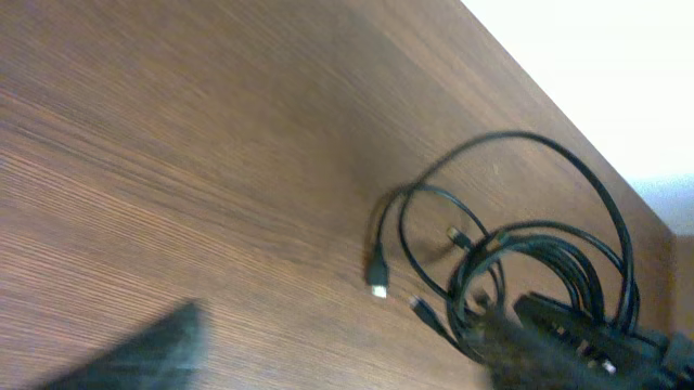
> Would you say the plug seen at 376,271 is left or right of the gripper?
right
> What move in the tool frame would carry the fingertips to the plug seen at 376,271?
right 3.0 cm, down 15.5 cm and forward 21.8 cm
